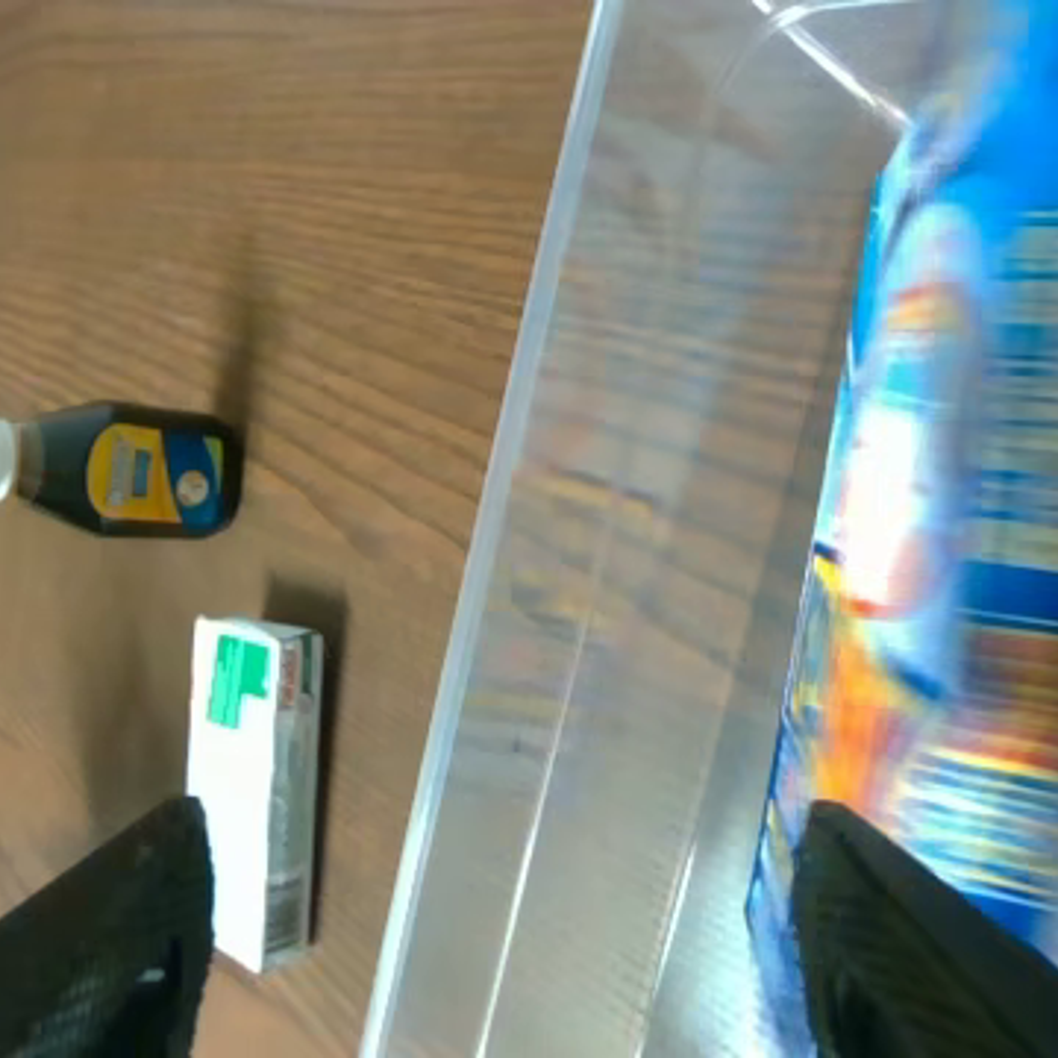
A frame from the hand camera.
Suppose the fingers open to 3 cm. Is the box at (254,656) narrow enough to slip between them? Answer yes or no. Answer: No
Right or left: which way would the box at (254,656) need to move to be horizontally centred in the frame? Answer: right
